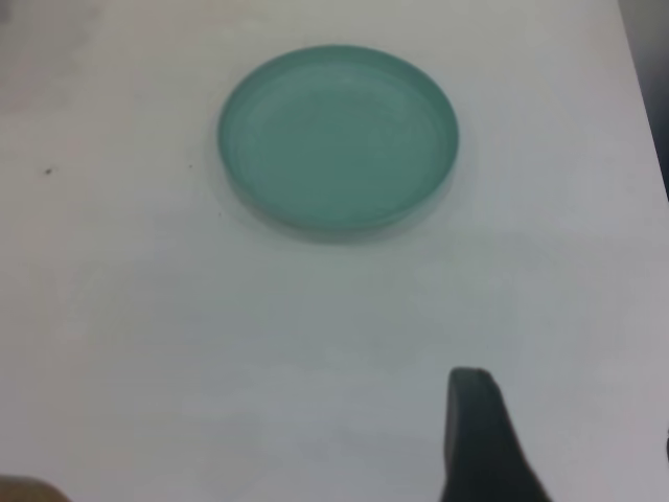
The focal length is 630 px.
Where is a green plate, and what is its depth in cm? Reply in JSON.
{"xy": [338, 135], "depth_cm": 55.1}
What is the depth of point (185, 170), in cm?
53.6
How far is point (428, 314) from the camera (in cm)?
47.0
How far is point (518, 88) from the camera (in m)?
0.588
